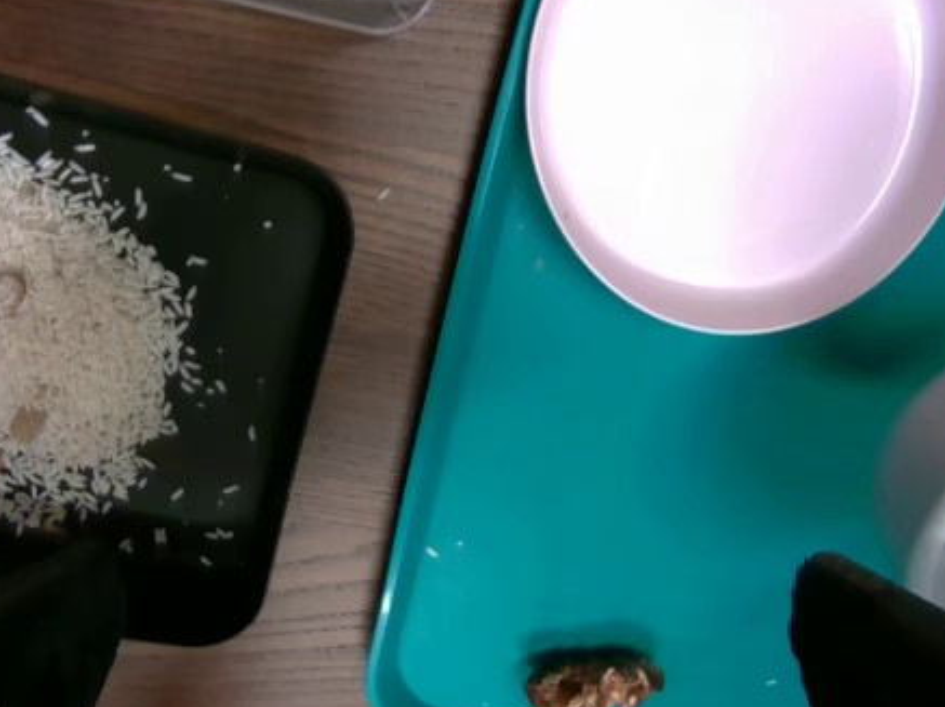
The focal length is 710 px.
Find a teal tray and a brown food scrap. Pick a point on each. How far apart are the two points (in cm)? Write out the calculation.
Teal tray: at (647, 455), depth ~ 31.7 cm
Brown food scrap: at (584, 684), depth ~ 32.1 cm
Gap in the image plane ~ 11.0 cm
Depth gap = 32.1 - 31.7 = 0.4 cm
Distance = sqrt(gap in the image plane**2 + depth gap**2) = sqrt(11.0**2 + 0.4**2) = 11.0 cm
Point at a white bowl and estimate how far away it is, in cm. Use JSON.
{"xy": [757, 76], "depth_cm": 28.0}
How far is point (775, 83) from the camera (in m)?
0.282
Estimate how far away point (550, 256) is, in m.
0.288
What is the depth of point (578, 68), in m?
0.266
